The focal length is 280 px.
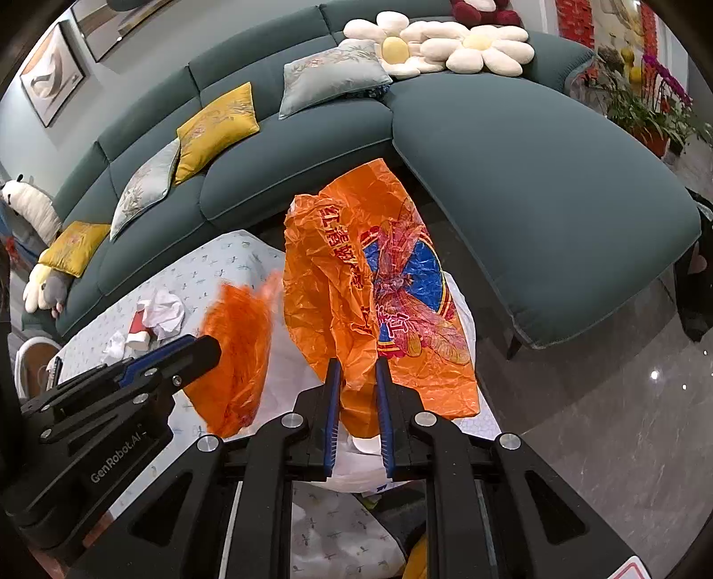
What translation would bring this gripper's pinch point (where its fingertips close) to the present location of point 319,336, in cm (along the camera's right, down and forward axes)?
(-2.1, -1.8, 1.1)

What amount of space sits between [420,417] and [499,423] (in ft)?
2.11

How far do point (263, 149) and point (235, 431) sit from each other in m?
0.87

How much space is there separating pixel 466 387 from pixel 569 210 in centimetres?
43.1

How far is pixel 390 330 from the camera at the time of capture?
13.1 centimetres

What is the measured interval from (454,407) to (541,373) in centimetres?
65.3

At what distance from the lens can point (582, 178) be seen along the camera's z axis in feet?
1.21

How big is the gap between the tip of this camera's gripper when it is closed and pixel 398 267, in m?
0.06

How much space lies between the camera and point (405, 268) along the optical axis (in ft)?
0.48

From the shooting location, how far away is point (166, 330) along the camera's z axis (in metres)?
0.37

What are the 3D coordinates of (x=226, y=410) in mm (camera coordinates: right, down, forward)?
(-83, 70, 150)

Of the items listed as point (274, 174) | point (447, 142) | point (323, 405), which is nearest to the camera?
point (323, 405)

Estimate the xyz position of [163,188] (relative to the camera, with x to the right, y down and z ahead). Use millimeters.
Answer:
(-779, -445, 836)

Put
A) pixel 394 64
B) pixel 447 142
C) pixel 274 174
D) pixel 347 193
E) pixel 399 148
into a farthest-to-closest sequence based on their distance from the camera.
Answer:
1. pixel 394 64
2. pixel 274 174
3. pixel 399 148
4. pixel 447 142
5. pixel 347 193

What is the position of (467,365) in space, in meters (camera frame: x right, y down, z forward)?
(0.055, 0.033, 0.129)

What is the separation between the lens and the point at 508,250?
0.39 metres

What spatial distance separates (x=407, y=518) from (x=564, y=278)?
23.82 inches

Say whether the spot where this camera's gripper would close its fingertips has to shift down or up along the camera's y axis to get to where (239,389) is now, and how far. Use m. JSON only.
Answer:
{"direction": "down", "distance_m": 0.019}

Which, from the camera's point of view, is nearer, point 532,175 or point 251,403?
point 251,403

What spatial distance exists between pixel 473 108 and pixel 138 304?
2.980 feet

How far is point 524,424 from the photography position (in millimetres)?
539

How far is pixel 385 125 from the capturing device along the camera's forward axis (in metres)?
0.74

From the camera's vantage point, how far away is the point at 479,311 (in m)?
0.73

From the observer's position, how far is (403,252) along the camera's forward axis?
0.15 m

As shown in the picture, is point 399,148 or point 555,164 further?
point 399,148

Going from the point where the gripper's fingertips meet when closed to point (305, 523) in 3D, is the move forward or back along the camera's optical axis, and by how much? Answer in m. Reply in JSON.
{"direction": "forward", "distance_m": 0.112}

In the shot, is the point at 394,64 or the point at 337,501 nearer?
the point at 337,501
